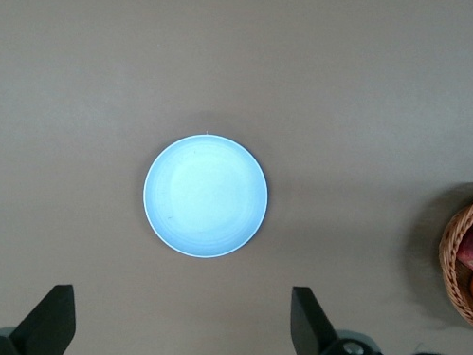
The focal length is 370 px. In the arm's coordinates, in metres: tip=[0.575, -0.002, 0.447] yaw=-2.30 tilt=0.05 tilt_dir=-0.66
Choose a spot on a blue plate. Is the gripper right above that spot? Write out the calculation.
Blue plate: at (206, 191)
Where the gripper would land: (201, 198)
Offset right in the picture ~ 0.008 m
Offset up in the picture ~ 0.012 m
Picture right, in the arm's axes = (cos(yaw), sin(yaw)) = (cos(-2.30), sin(-2.30)) = (-0.666, -0.746)
Picture up, in the arm's axes = (-sin(yaw), cos(yaw)) = (0.746, -0.666)
Move = offset right * picture right + offset up * picture up = 0.008 * (-0.666, -0.746) + 0.012 * (0.746, -0.666) = (0.004, -0.014) m
New position = tip + move = (0.575, -0.002) + (0.004, -0.014) = (0.579, -0.016) m
Distance to move = sqrt(0.004**2 + (-0.014)**2) = 0.015 m
Lined up (within 0.02 m)? 0.015 < 0.02, so yes
